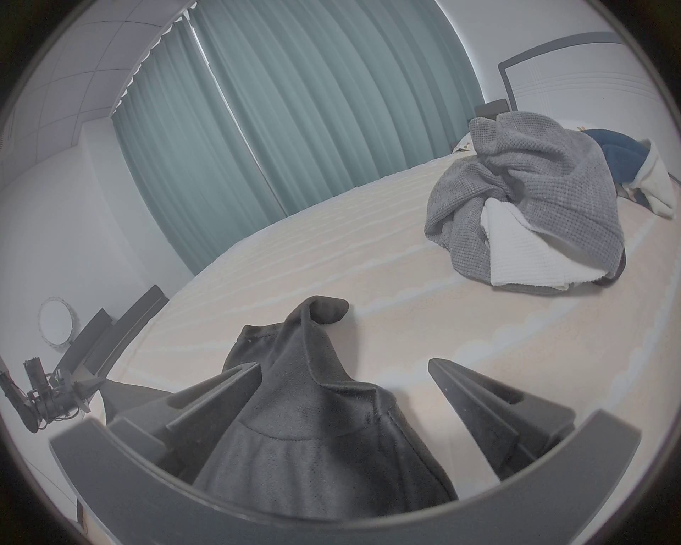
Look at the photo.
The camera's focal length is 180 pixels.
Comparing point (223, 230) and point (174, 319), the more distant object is point (223, 230).
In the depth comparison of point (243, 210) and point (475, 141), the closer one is point (475, 141).
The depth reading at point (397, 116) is 93.5 centimeters.
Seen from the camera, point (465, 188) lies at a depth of 16.6 centimeters.
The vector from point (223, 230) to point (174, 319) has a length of 138.7 centimeters.
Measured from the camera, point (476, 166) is 16.3 centimeters away.
